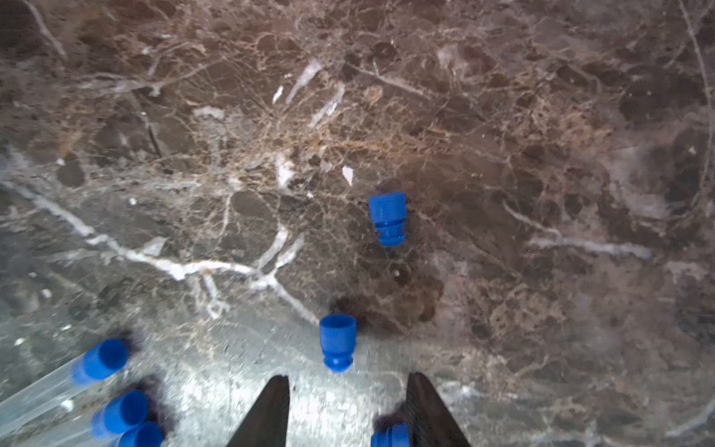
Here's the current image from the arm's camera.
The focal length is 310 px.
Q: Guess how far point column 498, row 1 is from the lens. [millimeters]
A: 137 mm
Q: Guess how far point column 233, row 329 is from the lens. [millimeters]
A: 146 mm
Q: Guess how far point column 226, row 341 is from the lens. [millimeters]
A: 147 mm
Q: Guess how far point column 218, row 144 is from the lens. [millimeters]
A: 146 mm
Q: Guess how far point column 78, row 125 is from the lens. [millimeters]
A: 150 mm
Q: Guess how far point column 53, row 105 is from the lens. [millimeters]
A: 151 mm
